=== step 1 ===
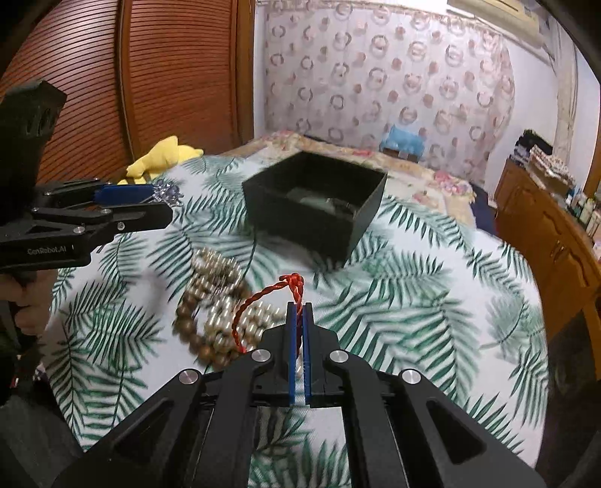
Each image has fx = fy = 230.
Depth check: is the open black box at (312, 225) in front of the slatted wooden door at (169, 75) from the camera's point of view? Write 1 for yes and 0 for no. 1
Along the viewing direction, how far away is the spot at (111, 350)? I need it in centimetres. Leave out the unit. 14.6
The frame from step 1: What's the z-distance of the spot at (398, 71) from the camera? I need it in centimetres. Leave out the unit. 135.0
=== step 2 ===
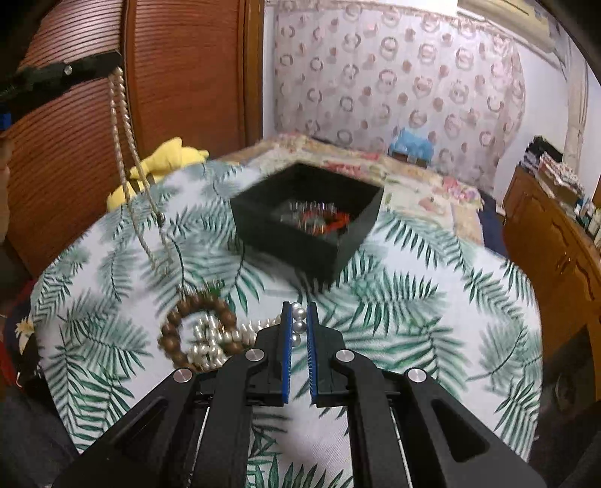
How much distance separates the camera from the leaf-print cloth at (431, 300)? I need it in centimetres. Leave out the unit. 20.7
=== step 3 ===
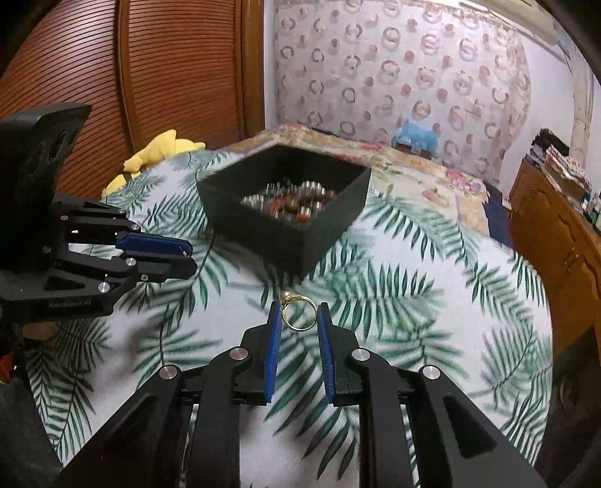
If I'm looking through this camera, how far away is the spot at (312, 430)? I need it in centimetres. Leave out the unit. 11.0
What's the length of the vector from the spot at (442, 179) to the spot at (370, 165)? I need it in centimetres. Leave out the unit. 40.8
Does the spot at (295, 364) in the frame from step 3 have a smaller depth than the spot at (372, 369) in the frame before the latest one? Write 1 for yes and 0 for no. 0
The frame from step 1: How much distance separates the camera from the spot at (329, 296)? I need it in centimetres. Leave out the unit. 20.3
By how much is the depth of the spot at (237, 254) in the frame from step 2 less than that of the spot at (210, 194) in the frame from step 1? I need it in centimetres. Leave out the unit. 7.8
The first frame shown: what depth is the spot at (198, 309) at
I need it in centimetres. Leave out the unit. 18.7
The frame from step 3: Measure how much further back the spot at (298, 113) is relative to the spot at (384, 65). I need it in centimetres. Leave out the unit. 65.8
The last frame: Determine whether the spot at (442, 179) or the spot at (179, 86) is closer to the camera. spot at (179, 86)
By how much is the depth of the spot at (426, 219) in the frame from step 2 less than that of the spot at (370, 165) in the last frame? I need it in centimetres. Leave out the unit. 22.7
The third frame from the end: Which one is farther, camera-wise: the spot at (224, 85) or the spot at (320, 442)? spot at (224, 85)
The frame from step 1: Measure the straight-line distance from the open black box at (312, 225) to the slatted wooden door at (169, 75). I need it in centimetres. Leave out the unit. 109.8
